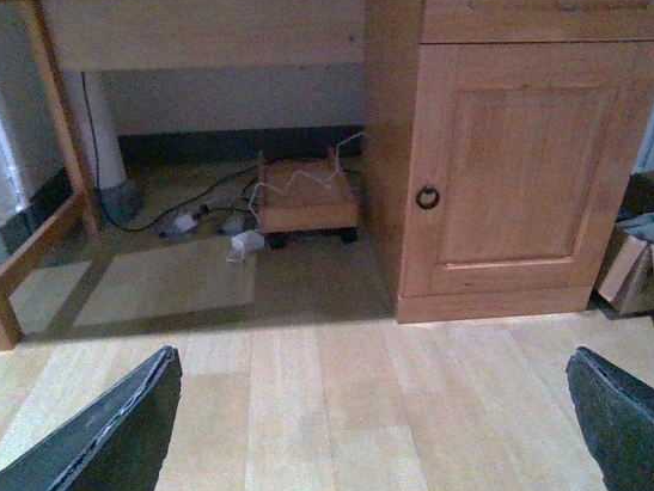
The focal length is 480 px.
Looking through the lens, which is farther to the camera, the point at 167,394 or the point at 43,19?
the point at 43,19

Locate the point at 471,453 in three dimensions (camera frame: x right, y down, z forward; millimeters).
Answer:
(217, 312, 700)

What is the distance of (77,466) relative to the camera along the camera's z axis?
67 mm

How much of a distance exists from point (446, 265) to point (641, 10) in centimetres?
52.5

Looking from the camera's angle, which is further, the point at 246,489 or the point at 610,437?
the point at 246,489

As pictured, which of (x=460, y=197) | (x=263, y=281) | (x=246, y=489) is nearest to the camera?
(x=246, y=489)

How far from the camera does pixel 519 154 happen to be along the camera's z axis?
33.45 inches

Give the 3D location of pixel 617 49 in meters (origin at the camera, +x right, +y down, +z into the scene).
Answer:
(0.469, -0.317, 0.766)

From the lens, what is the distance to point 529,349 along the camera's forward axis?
35.06 inches

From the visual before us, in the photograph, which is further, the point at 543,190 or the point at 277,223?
the point at 277,223

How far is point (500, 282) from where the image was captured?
985 millimetres

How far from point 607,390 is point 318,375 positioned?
2.600 ft

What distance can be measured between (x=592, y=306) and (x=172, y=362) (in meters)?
1.097

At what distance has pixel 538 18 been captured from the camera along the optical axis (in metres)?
0.735

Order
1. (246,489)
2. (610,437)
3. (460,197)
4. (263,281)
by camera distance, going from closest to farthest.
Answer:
(610,437)
(246,489)
(460,197)
(263,281)

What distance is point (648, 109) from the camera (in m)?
0.818

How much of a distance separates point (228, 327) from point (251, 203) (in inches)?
22.92

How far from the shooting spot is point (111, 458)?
74mm

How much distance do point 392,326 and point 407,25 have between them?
0.555m

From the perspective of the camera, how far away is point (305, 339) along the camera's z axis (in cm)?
93.3

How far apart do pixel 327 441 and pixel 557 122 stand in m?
0.662

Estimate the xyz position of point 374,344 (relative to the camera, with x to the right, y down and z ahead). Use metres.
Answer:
(0.092, 0.192, 0.916)

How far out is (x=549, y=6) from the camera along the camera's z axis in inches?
28.63
